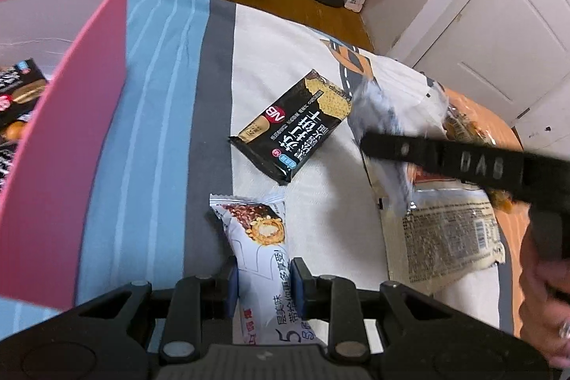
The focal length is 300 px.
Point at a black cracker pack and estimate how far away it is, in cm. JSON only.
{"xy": [295, 126], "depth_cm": 23.0}
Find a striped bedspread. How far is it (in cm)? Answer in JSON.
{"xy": [165, 118], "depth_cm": 22.3}
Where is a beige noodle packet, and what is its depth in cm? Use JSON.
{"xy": [452, 236], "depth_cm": 21.0}
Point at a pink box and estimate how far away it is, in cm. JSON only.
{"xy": [62, 173], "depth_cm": 12.6}
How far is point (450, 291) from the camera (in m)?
0.215
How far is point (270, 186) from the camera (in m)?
0.222
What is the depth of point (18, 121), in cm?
15.2
